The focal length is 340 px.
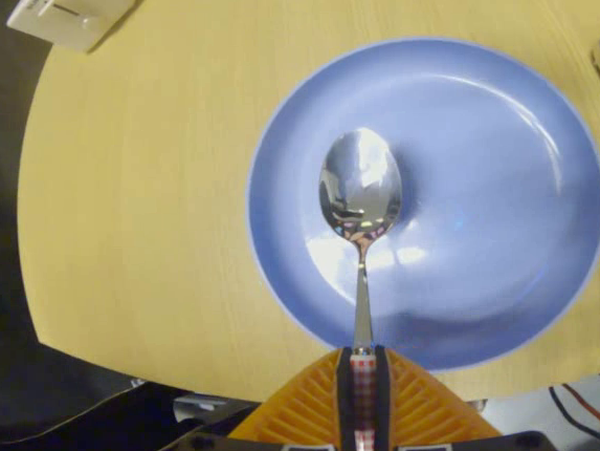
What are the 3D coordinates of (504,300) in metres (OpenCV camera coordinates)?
(0.110, 0.049, 0.160)

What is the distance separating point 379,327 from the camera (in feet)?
0.61

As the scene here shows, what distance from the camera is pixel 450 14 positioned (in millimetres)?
183

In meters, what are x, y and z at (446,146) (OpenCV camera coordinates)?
(0.082, -0.053, 0.179)

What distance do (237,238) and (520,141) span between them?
19.2 cm

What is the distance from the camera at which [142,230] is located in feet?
0.88

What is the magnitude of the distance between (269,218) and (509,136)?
0.15 metres

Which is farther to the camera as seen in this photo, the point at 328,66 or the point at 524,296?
the point at 328,66

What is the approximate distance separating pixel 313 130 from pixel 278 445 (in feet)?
0.61

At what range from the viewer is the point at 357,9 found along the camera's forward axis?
0.686 feet

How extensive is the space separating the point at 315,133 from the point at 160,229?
5.84 inches

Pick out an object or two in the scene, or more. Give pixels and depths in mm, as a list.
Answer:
- counter (163, 143): 264 mm
- spoon (360, 196): 149 mm
- blue plate (497, 143): 166 mm

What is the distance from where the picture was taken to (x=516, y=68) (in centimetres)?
14.2

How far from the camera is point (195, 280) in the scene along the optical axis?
24.3cm

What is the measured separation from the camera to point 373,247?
0.19 metres

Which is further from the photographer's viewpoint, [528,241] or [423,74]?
[423,74]

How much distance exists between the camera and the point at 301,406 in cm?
9.8

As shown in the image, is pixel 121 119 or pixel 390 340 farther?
pixel 121 119
